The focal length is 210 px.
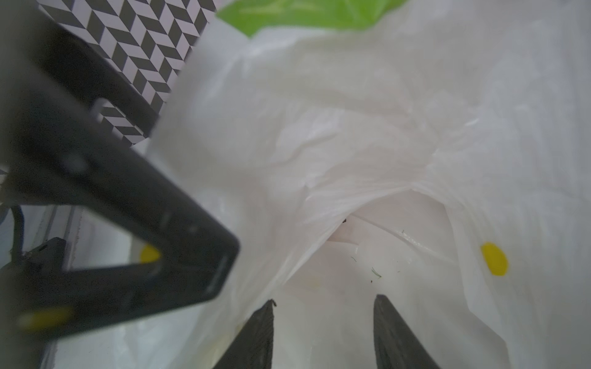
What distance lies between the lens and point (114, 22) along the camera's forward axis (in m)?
0.339

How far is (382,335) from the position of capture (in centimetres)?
7.6

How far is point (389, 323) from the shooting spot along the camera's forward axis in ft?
0.241

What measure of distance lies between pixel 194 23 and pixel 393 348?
1.744 feet

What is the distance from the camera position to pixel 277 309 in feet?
0.557

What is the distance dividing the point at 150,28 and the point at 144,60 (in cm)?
5.3

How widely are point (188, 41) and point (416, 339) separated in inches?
20.82

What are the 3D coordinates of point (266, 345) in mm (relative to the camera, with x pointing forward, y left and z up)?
(81, 13, -57)

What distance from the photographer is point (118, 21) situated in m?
0.341

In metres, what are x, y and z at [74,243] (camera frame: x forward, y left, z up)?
(0.252, 0.277, -0.063)

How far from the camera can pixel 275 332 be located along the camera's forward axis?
0.531 feet

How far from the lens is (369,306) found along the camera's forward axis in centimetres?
16.1

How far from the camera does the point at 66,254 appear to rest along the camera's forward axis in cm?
24.3

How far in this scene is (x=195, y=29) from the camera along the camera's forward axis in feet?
1.324

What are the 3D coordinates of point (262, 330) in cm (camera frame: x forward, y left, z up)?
(7.4, 1.4, -4.8)
